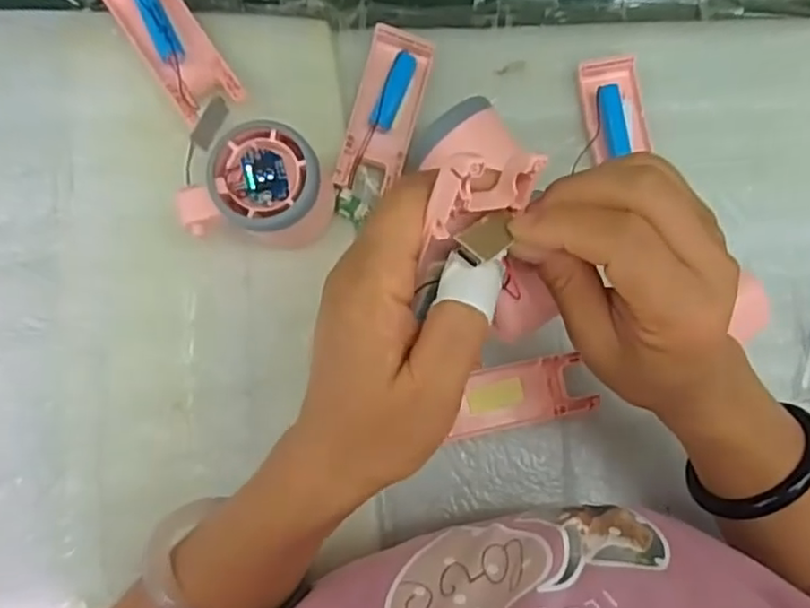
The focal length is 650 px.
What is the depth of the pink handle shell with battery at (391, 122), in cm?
40.1
